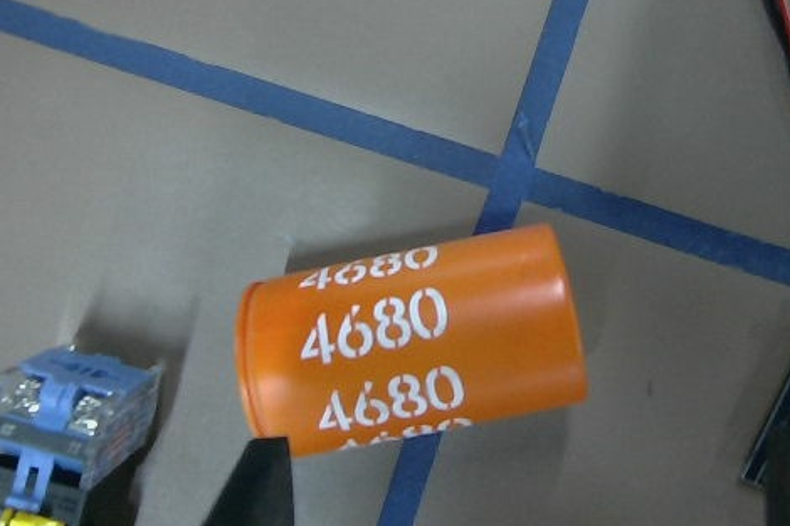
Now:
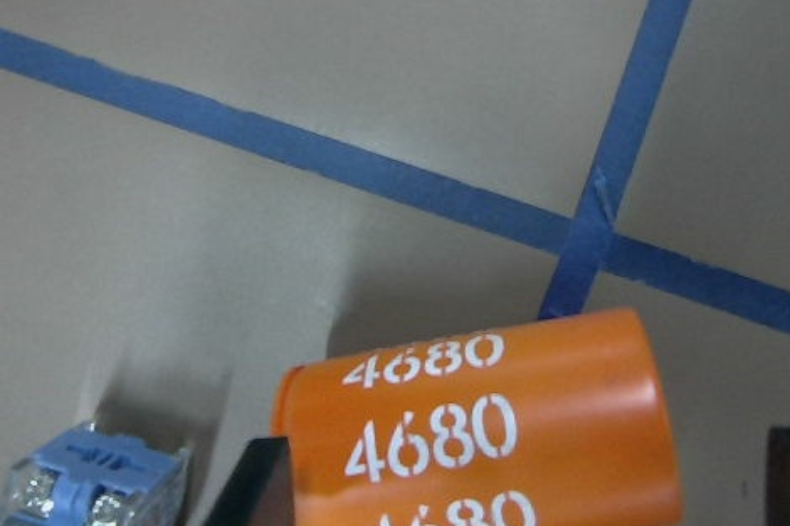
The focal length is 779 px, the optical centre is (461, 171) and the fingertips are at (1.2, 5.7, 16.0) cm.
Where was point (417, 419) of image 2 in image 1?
[362, 310]
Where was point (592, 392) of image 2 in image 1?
[511, 287]
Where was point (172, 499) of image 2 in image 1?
[145, 411]
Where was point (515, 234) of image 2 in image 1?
[450, 170]
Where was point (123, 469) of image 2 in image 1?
[102, 378]
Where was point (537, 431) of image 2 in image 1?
[464, 316]
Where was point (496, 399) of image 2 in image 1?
[430, 292]
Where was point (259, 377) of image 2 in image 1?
[225, 301]
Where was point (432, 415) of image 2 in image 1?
[376, 307]
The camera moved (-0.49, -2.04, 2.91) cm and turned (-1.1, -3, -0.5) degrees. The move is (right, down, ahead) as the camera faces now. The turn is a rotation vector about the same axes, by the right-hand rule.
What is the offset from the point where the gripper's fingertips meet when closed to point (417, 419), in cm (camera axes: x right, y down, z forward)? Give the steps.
In image 1: (362, 310)
Lens distortion: small
With the camera's turn undone = (362, 310) rotated by (1.1, 3, 0.5) degrees = (402, 293)
Parallax in y = 293 - 419 = -126 px
Pixels from centre = 293 - 171 = 122 px
Depth = (focal length * move down - pixels from centre * move ahead) / parallax = (779 * (-2.04) - 122 * 2.91) / (-126) = (-1589.16 - 355.02) / (-126) = -1944.18 / (-126) = 15.4 cm
Right of the camera = (x - centre x) * depth / focal length = (417 - 461) * 15.4 / 779 = -0.9 cm
Down from the camera = (y - centre y) * depth / focal length = (419 - 171) * 15.4 / 779 = 4.9 cm
From the fingertips = (right, down, depth) - fingertips = (-0.9, 4.9, 15.4) - (1.2, 5.7, 16.0) = (-2.1, -0.8, -0.6) cm
Between the fingers? maybe
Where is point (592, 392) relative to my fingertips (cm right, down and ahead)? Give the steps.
In image 1: (511, 287)
Lens distortion: small
With the camera's turn undone = (511, 287) rotated by (1.1, 3, 0.5) degrees = (551, 273)
Parallax in y = 273 - 392 = -119 px
Pixels from centre = 273 - 171 = 102 px
Depth = (focal length * move down - pixels from centre * move ahead) / parallax = (779 * (-2.04) - 102 * 2.91) / (-119) = (-1589.16 - 296.82) / (-119) = -1885.98 / (-119) = 15.8 cm
Right of the camera = (x - centre x) * depth / focal length = (592 - 461) * 15.8 / 779 = 2.7 cm
Down from the camera = (y - centre y) * depth / focal length = (392 - 171) * 15.8 / 779 = 4.5 cm
From the fingertips = (right, down, depth) - fingertips = (2.7, 4.5, 15.8) - (1.2, 5.7, 16.0) = (1.5, -1.2, -0.2) cm
Between the fingers? maybe
